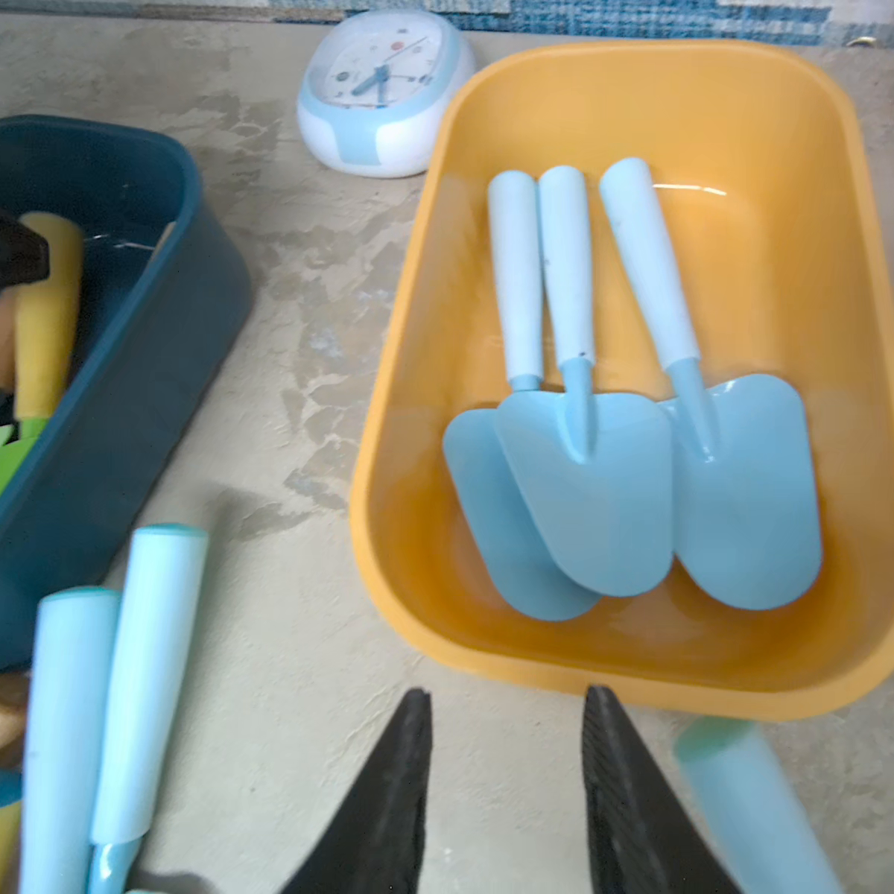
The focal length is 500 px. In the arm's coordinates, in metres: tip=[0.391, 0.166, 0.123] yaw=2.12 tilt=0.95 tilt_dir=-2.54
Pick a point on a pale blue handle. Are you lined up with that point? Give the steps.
Pale blue handle: at (749, 806)
Going straight down, the gripper lands at: (527, 730)
Gap right in the image ≈ 0.060 m
Gap up in the image ≈ -0.015 m
Image right, in the arm's axes = (cos(yaw), sin(yaw)) = (cos(2.12), sin(2.12)) = (-0.522, 0.853)
Image up, in the arm's axes = (-sin(yaw), cos(yaw)) = (-0.853, -0.522)
Move = gap right × image right + gap up × image up = 0.060 × (-0.522, 0.853) + (-0.015) × (-0.853, -0.522) = (-0.019, 0.059) m
New position = tip + move = (0.391, 0.166) + (-0.019, 0.059) = (0.372, 0.225) m
Distance to move = √((-0.019)² + 0.059²) = 0.062 m
Lined up (within 0.02 m)? 0.062 ≥ 0.02, so no
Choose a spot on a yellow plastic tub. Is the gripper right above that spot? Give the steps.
Yellow plastic tub: at (857, 348)
Going straight down, the gripper lands at: (527, 730)
Gap right in the image ≈ 0.117 m
Gap up in the image ≈ 0.108 m
Image right, in the arm's axes = (cos(yaw), sin(yaw)) = (cos(2.12), sin(2.12)) = (-0.522, 0.853)
Image up, in the arm's axes = (-sin(yaw), cos(yaw)) = (-0.853, -0.522)
Move = gap right × image right + gap up × image up = 0.117 × (-0.522, 0.853) + 0.108 × (-0.853, -0.522) = (-0.153, 0.043) m
New position = tip + move = (0.391, 0.166) + (-0.153, 0.043) = (0.238, 0.209) m
Distance to move = √((-0.153)² + 0.043²) = 0.159 m
Lined up (within 0.02 m)? 0.159 ≥ 0.02, so no
